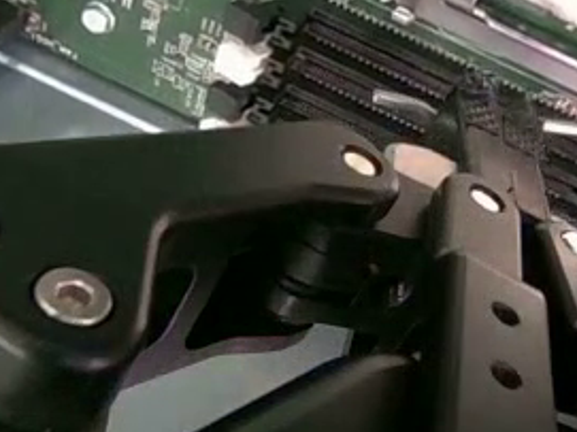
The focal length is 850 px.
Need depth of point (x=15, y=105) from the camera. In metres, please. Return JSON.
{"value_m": 0.206}
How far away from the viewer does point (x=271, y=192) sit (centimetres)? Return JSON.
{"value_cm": 10.0}
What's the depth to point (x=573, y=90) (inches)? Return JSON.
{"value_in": 6.6}
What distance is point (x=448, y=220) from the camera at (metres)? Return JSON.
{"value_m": 0.109}
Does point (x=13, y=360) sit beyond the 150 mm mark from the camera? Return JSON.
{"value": false}
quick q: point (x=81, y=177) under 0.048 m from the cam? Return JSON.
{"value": false}
